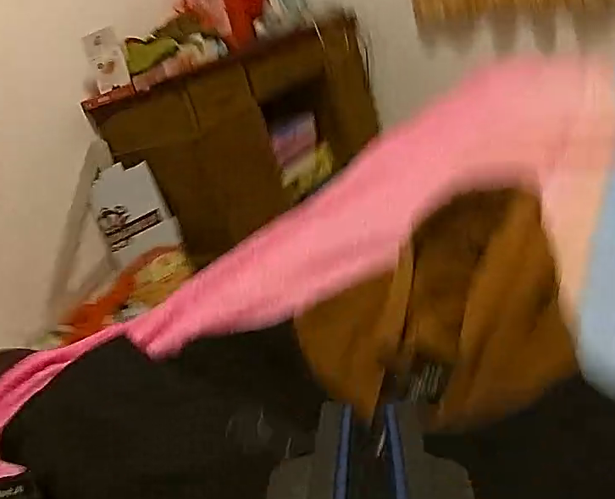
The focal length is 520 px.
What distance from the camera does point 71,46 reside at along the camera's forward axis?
5.632 feet

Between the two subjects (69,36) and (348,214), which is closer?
(348,214)

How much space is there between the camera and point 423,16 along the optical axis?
197.4cm

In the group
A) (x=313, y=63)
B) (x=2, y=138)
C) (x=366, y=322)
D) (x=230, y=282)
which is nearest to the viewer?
(x=366, y=322)

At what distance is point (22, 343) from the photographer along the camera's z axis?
1.647 metres

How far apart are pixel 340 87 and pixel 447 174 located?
1.622 meters

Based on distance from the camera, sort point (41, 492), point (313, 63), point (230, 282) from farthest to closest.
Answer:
point (313, 63) > point (230, 282) > point (41, 492)

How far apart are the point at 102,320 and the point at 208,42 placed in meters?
1.062

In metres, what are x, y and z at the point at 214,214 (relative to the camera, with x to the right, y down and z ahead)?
(-0.310, -0.118, 1.727)

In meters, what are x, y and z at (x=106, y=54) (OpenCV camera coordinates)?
(-0.730, -0.700, 1.683)

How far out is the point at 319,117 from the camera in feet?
7.118

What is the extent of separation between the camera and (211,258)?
6.056 feet

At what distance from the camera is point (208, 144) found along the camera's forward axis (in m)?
1.643

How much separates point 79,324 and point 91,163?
0.596 metres

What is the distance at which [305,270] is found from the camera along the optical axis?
1.623ft

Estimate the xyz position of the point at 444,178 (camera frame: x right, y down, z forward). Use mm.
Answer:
(164, -87, 614)

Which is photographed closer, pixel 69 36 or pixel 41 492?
pixel 41 492

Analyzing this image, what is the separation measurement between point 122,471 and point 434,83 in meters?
2.168

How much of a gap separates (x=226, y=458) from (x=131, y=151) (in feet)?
5.583

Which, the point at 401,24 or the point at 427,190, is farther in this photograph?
the point at 401,24

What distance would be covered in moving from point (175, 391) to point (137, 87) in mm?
1461

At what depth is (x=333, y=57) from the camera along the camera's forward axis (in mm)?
2078

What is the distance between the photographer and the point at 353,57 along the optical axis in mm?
2177
